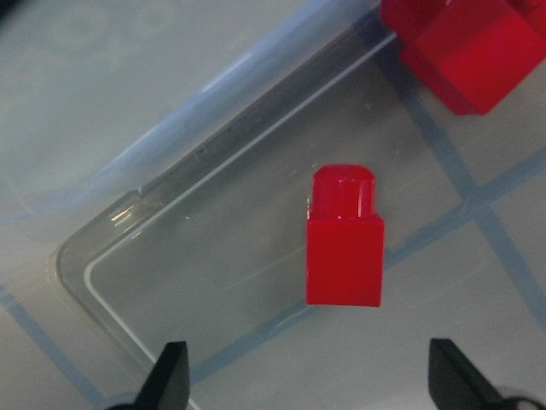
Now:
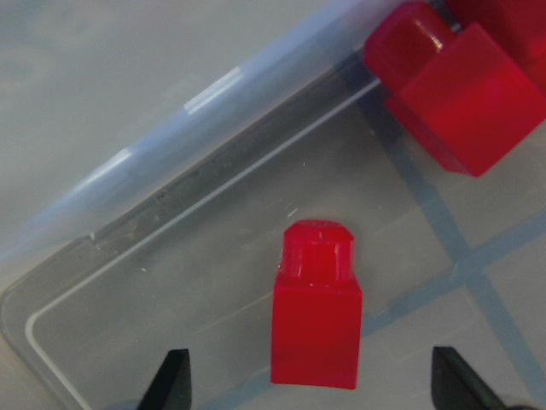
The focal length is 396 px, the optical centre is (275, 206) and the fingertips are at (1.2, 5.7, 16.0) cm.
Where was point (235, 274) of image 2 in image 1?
[268, 219]
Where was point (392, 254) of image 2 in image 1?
[408, 194]
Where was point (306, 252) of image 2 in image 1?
[334, 190]
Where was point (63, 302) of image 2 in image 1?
[116, 251]
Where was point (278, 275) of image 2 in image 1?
[310, 212]
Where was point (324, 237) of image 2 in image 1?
[349, 176]
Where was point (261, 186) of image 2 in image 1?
[289, 138]
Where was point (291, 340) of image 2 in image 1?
[324, 265]
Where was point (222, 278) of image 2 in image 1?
[256, 223]
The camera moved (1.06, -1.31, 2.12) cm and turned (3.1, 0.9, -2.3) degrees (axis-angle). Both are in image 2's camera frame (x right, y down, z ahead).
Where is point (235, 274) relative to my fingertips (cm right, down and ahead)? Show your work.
In image 1: (268, 219)
Lens distortion: small
With the camera's turn undone = (268, 219) rotated by (-3.1, -0.9, 2.3) degrees = (261, 240)
Disparity in y = 240 − 274 = -34 px
Pixels from centre = 240 − 206 = 34 px
Depth = (focal length × move down − pixels from centre × move ahead) ÷ disparity = (396 × (-1.31) − 34 × 2.12) ÷ (-34) = (-518.76 − 72.08) ÷ (-34) = -590.84 ÷ (-34) = 17.4 cm
Right of the camera = (x − centre x) × depth ÷ focal length = (235 − 275) × 17.4 ÷ 396 = -1.8 cm
Down from the camera = (y − centre y) × depth ÷ focal length = (274 − 206) × 17.4 ÷ 396 = 3.0 cm
From the fingertips = (right, down, depth) − fingertips = (-1.8, 3.0, 17.4) − (1.2, 5.7, 16.0) = (-3.0, -2.7, 1.4) cm
If I closed now, would that point be between the fingertips? no
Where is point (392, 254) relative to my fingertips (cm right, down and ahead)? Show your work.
In image 1: (408, 194)
Lens distortion: small
With the camera's turn undone = (408, 194) rotated by (-3.1, -0.9, 2.3) degrees = (401, 221)
Disparity in y = 221 − 254 = -33 px
Pixels from centre = 221 − 206 = 15 px
Depth = (focal length × move down − pixels from centre × move ahead) ÷ disparity = (396 × (-1.31) − 15 × 2.12) ÷ (-33) = (-518.76 − 31.8) ÷ (-33) = -550.56 ÷ (-33) = 16.7 cm
Right of the camera = (x − centre x) × depth ÷ focal length = (392 − 275) × 16.7 ÷ 396 = 4.9 cm
Down from the camera = (y − centre y) × depth ÷ focal length = (254 − 206) × 16.7 ÷ 396 = 2.0 cm
From the fingertips = (right, down, depth) − fingertips = (4.9, 2.0, 16.7) − (1.2, 5.7, 16.0) = (3.7, -3.7, 0.7) cm
If I closed now, would that point be between the fingertips? no
